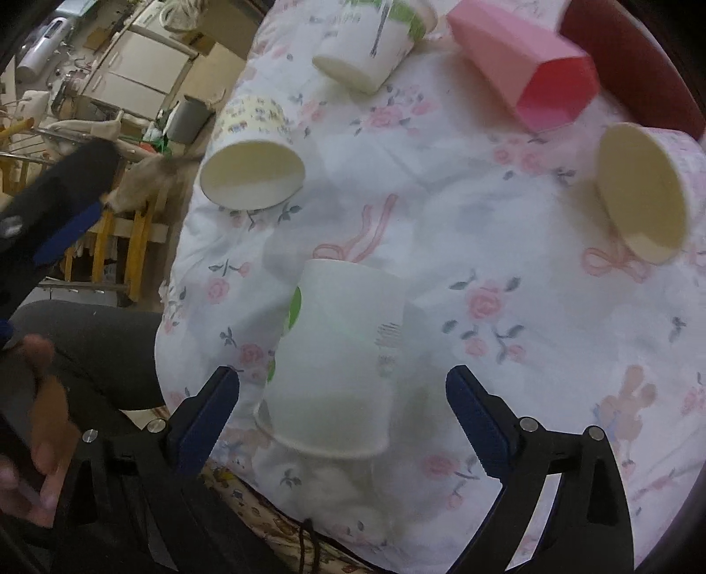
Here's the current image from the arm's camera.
- How far back from the lens is the flowered bedspread seen at column 507, row 230?
(a) 0.69 metres
(b) 0.12 metres
(c) 0.22 metres
(d) 0.39 metres
- (b) 0.12 metres
- Looking at this photo, what's the depth of the point at column 247, row 238?
(a) 0.20 metres
(b) 0.44 metres
- (a) 0.20 metres
- How much distance lies between the flowered bedspread seen at column 507, row 230 and the point at column 160, row 275, point to point?
(a) 5.69 metres
(b) 1.49 metres
(c) 2.91 metres
- (b) 1.49 metres
- How far does the point at column 126, row 370 lie from the point of view of this shot?
(a) 0.07 metres
(b) 0.13 metres
(c) 0.41 metres
(d) 0.23 metres
- (d) 0.23 metres
- Guess how far the point at column 160, row 275 is from the lens.
(a) 0.72 metres
(b) 1.19 metres
- (b) 1.19 metres
